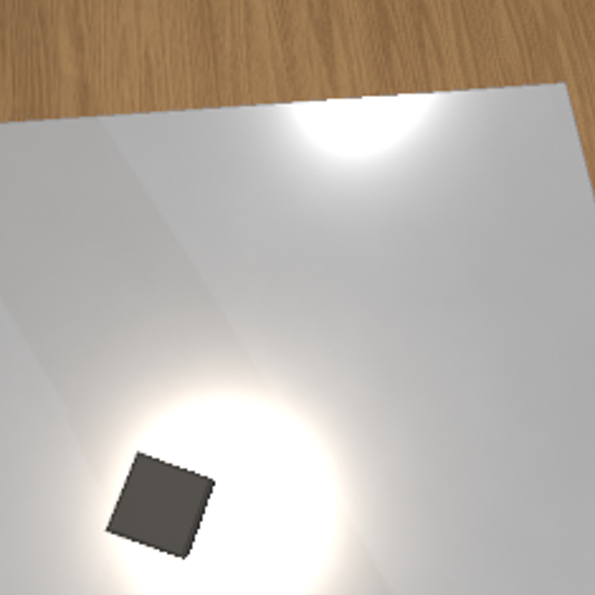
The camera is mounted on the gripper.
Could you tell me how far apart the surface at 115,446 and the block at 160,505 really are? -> About 3.8 cm
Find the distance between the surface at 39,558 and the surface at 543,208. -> About 23.0 cm
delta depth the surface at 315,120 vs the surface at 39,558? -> About 6.2 cm
